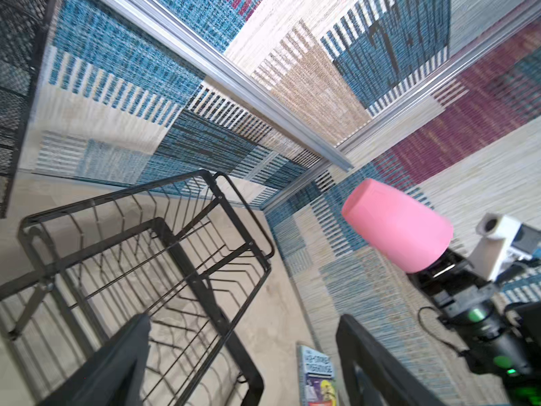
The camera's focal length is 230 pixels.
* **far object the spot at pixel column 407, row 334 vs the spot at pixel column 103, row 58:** the spot at pixel column 407, row 334
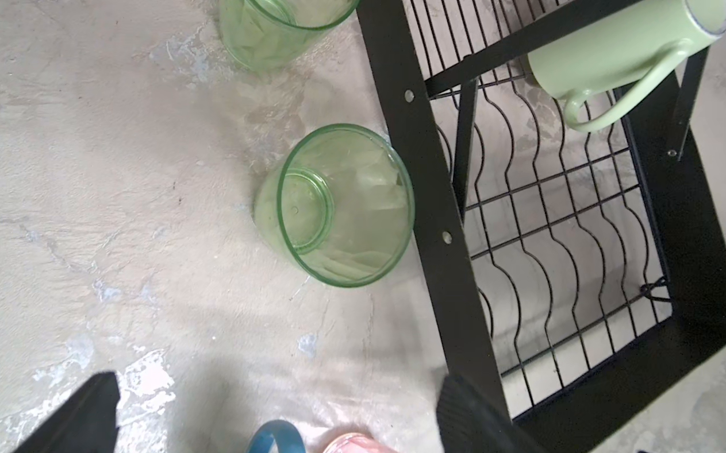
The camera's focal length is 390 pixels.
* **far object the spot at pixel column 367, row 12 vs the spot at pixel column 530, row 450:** the spot at pixel column 367, row 12
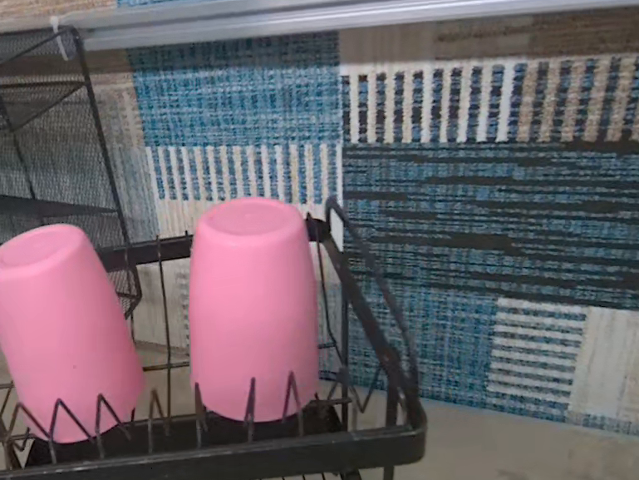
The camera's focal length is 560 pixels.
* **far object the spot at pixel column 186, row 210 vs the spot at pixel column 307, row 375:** the spot at pixel column 186, row 210
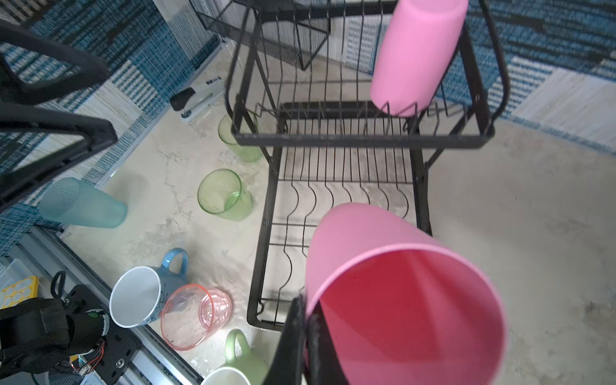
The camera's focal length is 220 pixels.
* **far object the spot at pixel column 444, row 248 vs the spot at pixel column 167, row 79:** the spot at pixel column 167, row 79
